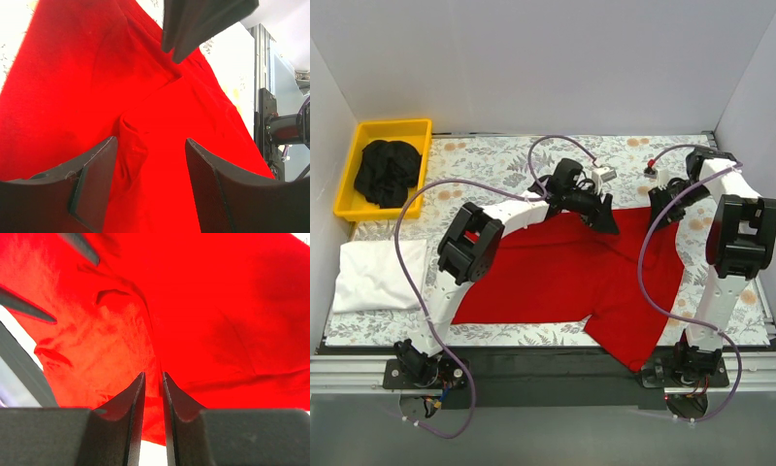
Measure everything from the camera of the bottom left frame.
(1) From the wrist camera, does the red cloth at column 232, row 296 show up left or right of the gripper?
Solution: right
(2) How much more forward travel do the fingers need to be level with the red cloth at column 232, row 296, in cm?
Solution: 4.6
